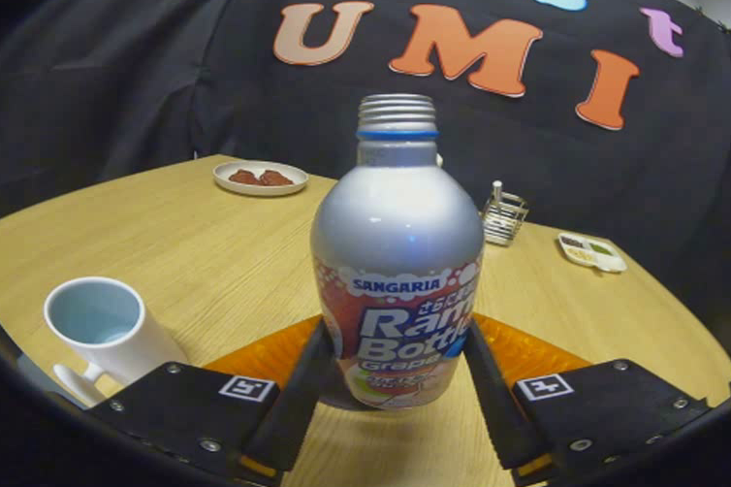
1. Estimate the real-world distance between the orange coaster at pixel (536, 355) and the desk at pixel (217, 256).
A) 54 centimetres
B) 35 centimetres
B)
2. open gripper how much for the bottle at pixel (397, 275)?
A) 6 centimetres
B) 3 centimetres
A)
